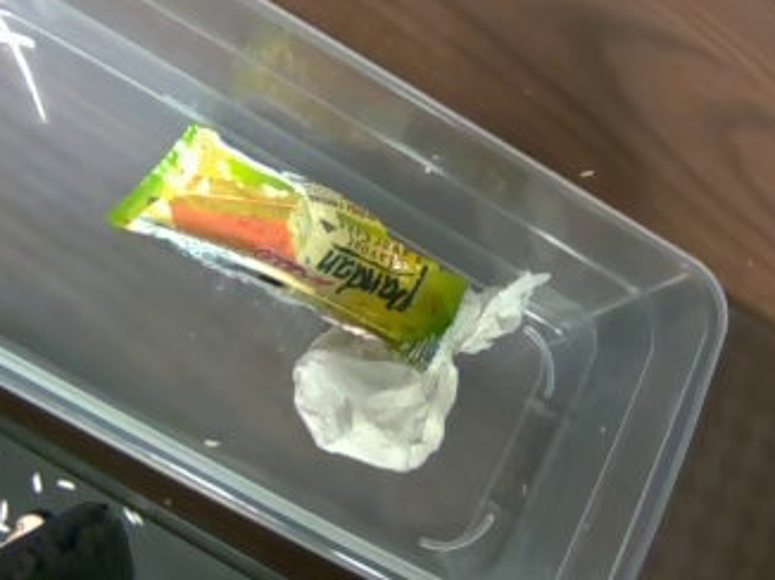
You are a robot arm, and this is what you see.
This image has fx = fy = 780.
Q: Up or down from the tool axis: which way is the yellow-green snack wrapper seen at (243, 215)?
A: down
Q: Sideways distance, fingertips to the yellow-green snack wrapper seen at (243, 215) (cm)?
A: 8.8cm to the left
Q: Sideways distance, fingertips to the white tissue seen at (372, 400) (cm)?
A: 3.5cm to the left
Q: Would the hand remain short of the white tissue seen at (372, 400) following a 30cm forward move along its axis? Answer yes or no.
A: no
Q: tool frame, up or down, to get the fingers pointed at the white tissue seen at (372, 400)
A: down
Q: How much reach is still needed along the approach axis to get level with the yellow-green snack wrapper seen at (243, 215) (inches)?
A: 8.2in
